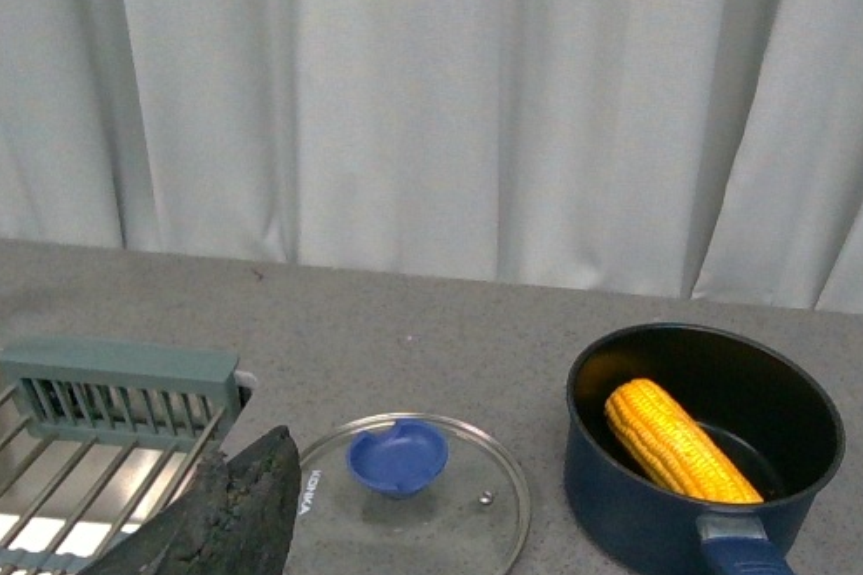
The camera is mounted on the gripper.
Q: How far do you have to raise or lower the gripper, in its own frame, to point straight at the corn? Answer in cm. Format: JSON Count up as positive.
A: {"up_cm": -21.9}
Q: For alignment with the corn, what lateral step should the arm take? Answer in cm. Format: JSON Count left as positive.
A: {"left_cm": -8.9}
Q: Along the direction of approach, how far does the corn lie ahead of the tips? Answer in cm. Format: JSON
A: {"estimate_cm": 25.7}
